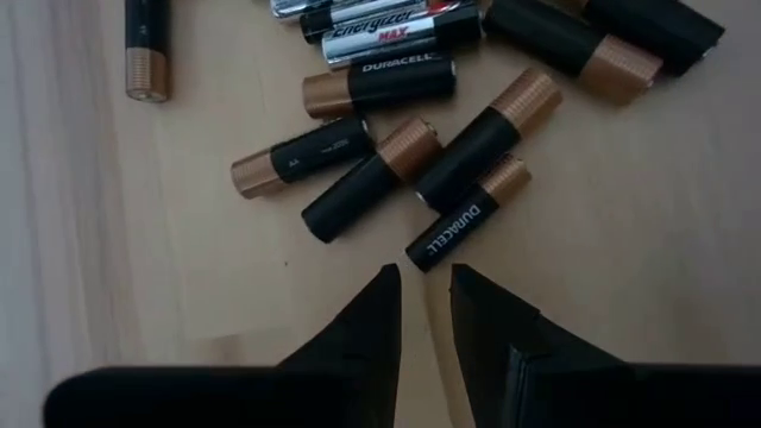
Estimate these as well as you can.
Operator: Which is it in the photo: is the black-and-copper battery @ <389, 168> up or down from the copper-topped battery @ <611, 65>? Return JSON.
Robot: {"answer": "down"}
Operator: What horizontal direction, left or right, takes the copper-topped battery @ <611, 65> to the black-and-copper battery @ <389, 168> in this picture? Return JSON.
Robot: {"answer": "left"}
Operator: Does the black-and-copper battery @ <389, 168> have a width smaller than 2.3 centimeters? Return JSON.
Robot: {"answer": true}
